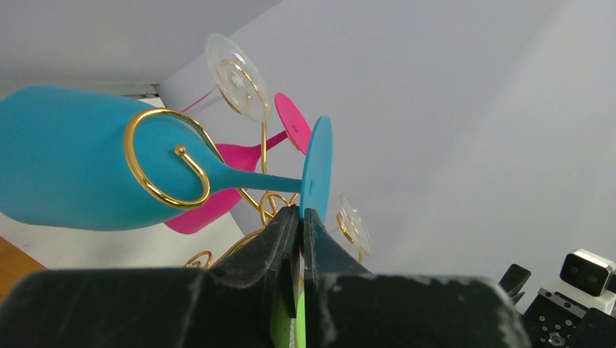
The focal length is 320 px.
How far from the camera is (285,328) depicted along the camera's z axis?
0.08 meters

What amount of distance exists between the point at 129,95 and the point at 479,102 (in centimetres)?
73.1

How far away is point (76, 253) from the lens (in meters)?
0.41

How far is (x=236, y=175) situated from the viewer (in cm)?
16.0

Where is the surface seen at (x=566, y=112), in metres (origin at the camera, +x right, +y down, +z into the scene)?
(0.538, -0.137, 0.658)

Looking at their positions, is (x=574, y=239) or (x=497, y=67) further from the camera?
(x=574, y=239)

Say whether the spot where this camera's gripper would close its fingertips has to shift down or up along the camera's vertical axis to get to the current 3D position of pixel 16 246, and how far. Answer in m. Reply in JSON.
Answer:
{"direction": "down", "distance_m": 0.062}

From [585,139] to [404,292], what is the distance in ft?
2.84

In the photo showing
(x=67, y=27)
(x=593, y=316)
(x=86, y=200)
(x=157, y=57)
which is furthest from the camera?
(x=157, y=57)

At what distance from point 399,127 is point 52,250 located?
63.7 centimetres

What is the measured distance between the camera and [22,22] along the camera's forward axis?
350 mm

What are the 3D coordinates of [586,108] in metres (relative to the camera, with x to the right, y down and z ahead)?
(0.574, -0.145, 0.651)

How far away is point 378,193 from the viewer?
2.476ft

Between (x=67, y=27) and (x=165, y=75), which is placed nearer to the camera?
(x=67, y=27)

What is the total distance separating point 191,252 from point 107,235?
0.532 ft

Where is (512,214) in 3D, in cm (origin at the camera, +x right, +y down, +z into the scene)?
(47.3, 8.9, 73.8)

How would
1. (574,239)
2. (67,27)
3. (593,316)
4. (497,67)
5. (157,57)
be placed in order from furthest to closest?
(574,239), (497,67), (157,57), (67,27), (593,316)

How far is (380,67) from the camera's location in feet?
2.19

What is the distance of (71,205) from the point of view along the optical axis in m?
0.16

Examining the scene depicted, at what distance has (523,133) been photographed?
2.229 feet

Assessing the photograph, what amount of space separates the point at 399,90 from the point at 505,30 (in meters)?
0.23

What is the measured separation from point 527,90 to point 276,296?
2.532 ft

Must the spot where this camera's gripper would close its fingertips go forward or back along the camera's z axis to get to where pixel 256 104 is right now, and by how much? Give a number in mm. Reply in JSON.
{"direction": "forward", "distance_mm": 90}

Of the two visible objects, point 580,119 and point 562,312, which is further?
point 580,119

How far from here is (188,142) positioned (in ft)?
0.54

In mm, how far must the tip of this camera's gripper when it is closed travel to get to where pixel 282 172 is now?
620

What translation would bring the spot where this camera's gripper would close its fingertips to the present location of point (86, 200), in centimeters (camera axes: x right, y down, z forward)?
(-10.7, -0.5, 0.5)
